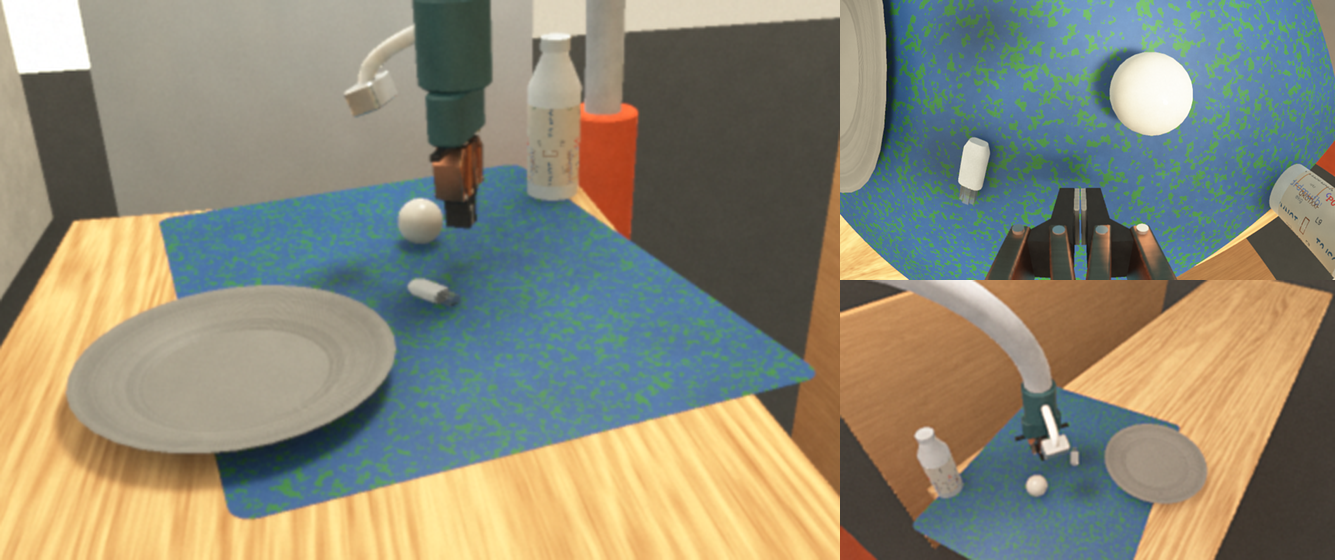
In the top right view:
From the look of it, the plug at column 973, row 169 is one hundred forty-one millimetres from the camera.
The scene depth at the ball at column 1151, row 93 is ninety-eight millimetres.
Relative to the camera, the spot at column 1017, row 137 sits at a depth of one hundred forty-six millimetres.
